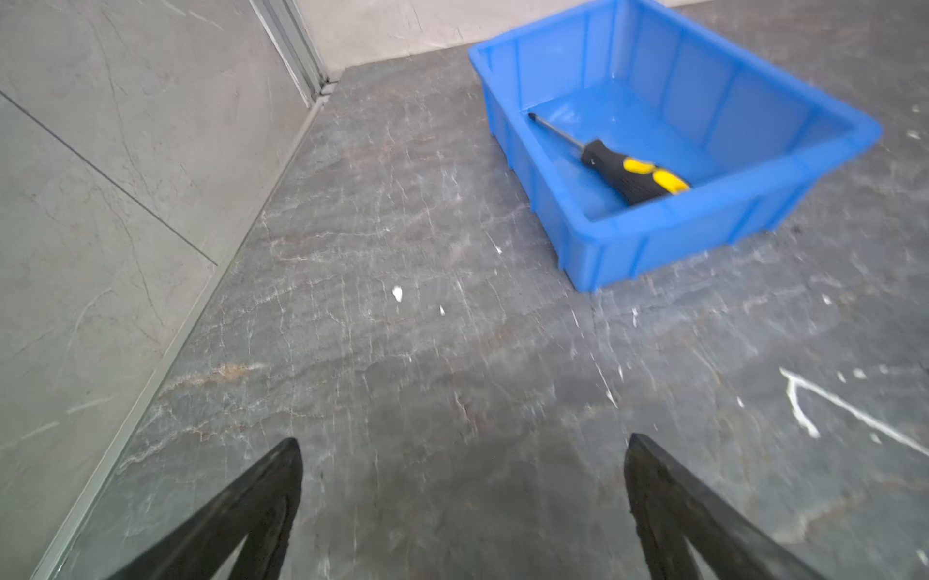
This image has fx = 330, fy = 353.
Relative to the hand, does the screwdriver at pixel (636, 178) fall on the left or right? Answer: right
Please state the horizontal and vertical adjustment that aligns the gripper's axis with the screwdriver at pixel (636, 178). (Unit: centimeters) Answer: 10.4 cm right and 5.3 cm up
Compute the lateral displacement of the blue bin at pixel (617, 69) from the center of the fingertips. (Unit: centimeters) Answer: 13.6 cm right
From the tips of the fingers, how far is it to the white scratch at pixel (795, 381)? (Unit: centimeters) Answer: approx. 15.8 cm
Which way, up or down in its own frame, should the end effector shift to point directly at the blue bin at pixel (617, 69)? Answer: up
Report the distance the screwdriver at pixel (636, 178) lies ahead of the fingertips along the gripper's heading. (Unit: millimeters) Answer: approx. 133 mm
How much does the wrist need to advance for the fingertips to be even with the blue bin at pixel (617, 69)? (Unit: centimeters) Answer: approx. 26.1 cm
